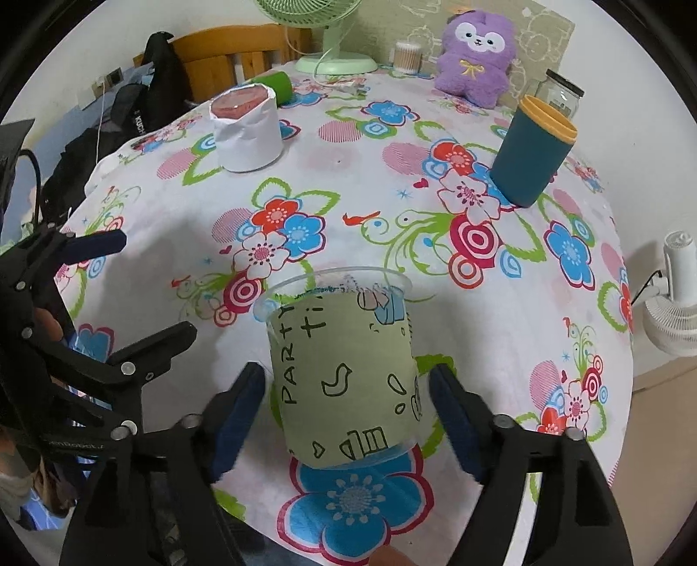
What is the distance between point (319, 199) and point (492, 232), measured point to point? Use m. Format: JSON Answer: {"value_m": 0.153}
how far away is point (375, 242) from the camera in this shot
Use m. Format: JSON Answer: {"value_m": 0.194}
How far does point (492, 232) lie from the point of view of this shot? Use m. Format: JSON Answer: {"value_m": 0.205}
Can you tell how far point (319, 199) is from the camera? Use m. Format: JSON Answer: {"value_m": 0.212}
Is the distance from the camera to point (395, 413) smaller than the distance from the camera to point (521, 105)? Format: JSON Answer: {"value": true}
Does point (236, 226) lie beyond 0.12 m of the camera? Format: JSON Answer: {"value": true}
How far is point (530, 263) from where the picture was taken? Use m. Format: JSON Answer: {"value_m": 0.193}
Find the distance between point (375, 242) and point (521, 105). Use m. Format: JSON Answer: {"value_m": 0.196}
